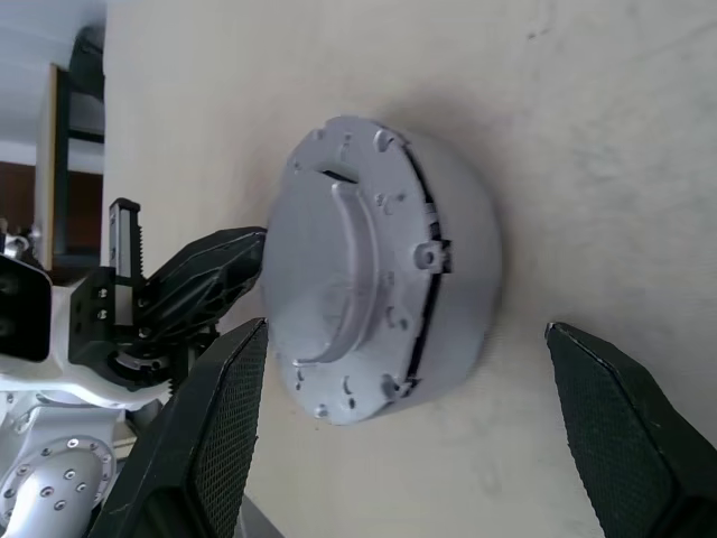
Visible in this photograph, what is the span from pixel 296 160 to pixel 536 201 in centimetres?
7.6

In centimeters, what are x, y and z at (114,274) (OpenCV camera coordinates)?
(-10.0, 0.2, 18.4)

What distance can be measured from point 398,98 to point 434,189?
6.9 cm

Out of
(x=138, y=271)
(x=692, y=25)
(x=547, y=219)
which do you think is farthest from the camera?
(x=138, y=271)

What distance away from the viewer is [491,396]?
12.6cm

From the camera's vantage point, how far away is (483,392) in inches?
5.04

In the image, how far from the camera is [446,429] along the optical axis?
0.454 ft

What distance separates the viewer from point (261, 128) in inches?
9.32

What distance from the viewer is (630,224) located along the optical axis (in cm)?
9.9

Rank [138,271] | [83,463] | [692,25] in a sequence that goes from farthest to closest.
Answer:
[83,463] → [138,271] → [692,25]

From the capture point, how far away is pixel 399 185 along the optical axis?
0.099m

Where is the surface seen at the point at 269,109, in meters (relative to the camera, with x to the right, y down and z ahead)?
(-0.044, -0.083, 0.230)

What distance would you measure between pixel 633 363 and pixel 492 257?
4.3 cm

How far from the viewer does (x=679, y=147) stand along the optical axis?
0.303 feet

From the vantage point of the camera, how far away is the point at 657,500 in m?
0.064

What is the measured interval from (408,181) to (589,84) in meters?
0.053

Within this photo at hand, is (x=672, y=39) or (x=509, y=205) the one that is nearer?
(x=672, y=39)

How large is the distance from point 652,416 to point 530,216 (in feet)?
0.201

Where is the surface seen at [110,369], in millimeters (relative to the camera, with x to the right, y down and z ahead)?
(-105, 43, 189)

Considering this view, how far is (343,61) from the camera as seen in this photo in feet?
0.588

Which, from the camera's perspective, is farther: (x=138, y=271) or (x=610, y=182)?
(x=138, y=271)

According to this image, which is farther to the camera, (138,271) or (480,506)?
(138,271)

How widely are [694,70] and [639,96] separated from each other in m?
0.010
